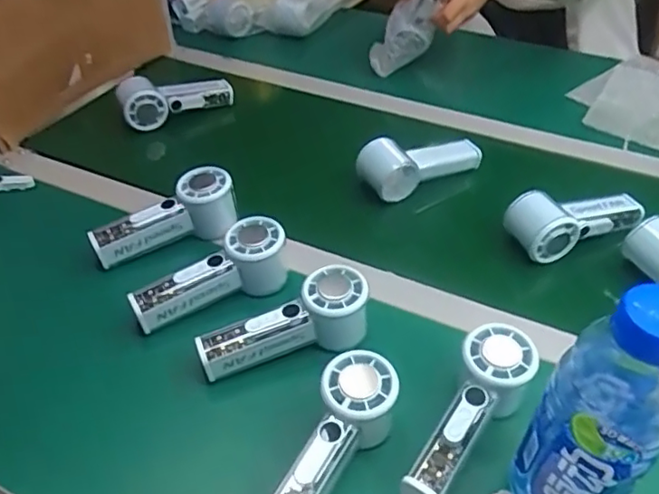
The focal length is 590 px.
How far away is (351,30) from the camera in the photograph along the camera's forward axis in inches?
41.23

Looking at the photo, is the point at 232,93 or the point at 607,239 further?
the point at 232,93

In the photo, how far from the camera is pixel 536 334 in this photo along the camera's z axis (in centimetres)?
53.3

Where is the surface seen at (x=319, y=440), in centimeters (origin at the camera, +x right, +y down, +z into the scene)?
(-0.7, 13.7, 42.0)

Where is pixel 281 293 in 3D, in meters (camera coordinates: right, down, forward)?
(-0.047, 0.046, 0.583)

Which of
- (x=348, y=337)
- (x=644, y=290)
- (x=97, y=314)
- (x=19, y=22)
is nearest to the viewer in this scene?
(x=644, y=290)

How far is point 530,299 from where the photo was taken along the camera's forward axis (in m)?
0.66

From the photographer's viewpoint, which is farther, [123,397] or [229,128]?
[229,128]

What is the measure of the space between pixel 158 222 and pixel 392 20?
494 mm

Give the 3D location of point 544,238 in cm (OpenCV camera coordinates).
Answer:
(21.5, -0.9, 59.3)

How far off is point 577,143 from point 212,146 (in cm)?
50.5

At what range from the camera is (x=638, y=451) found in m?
0.33

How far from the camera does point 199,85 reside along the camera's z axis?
827mm

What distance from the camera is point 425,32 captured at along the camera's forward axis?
0.88 m

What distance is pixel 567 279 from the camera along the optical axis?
63.4 cm

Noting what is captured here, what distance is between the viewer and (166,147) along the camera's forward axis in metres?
0.83

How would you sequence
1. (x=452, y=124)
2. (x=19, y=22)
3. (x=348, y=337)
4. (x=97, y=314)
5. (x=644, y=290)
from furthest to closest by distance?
(x=452, y=124)
(x=19, y=22)
(x=97, y=314)
(x=348, y=337)
(x=644, y=290)

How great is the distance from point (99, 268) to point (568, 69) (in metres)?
0.79

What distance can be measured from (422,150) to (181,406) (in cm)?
40.5

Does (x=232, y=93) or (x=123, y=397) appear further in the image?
(x=232, y=93)

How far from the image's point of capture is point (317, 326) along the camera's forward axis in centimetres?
51.4

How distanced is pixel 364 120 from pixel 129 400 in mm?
460

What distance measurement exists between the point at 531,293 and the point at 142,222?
42.3 cm
